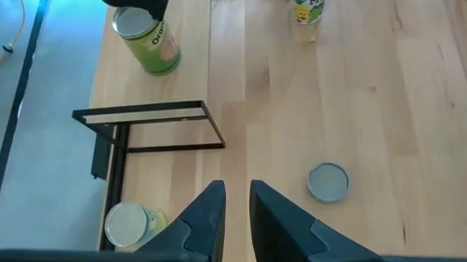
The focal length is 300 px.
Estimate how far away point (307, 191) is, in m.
0.506
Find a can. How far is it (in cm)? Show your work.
Pixel: (145, 33)
Opposite edges: (131, 50), (166, 24)
Size in pixels = sqrt((166 - 131)^2 + (50 - 24)^2) = 44 px
Actual size ≈ 6.1 cm
Distance from the camera = focal length * actual size / size in pixels = 300 * 6.1 / 44 = 41.6 cm
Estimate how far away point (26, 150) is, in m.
1.741
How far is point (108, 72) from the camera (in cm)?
50.8
